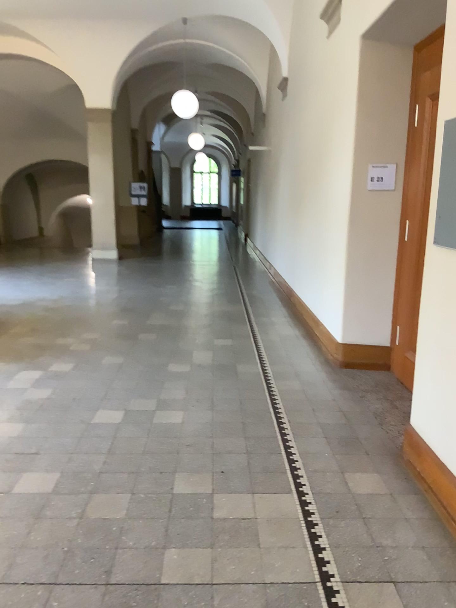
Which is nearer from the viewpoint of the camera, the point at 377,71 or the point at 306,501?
the point at 306,501

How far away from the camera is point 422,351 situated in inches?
105

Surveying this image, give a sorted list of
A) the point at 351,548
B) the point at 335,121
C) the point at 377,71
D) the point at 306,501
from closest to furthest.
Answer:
the point at 351,548
the point at 306,501
the point at 377,71
the point at 335,121

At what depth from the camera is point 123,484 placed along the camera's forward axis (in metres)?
2.55

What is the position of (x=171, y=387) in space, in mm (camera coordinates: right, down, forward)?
(-426, 683, 3840)

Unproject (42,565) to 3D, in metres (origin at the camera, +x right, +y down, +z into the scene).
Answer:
(-0.73, 1.06, 2.00)

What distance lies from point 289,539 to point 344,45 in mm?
3793

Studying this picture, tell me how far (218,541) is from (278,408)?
1.44 meters

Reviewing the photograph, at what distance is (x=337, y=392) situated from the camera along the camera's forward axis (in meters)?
3.82

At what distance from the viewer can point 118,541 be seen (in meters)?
2.13

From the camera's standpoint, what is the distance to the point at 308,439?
307 centimetres

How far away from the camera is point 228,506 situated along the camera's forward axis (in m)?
2.39

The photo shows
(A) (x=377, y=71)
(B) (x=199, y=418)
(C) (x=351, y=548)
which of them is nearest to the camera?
(C) (x=351, y=548)

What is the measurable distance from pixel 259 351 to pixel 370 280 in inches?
46.6

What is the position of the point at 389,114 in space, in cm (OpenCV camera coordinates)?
(131, -147, 406)

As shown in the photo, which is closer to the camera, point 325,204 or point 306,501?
point 306,501

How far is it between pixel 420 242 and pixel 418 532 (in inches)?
86.1

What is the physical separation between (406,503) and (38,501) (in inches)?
69.5

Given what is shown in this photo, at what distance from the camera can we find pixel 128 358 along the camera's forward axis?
443 cm

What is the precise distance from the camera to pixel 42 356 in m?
4.45

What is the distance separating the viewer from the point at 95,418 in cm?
330

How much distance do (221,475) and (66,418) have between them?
1199 mm

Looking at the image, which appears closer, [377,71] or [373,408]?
[373,408]
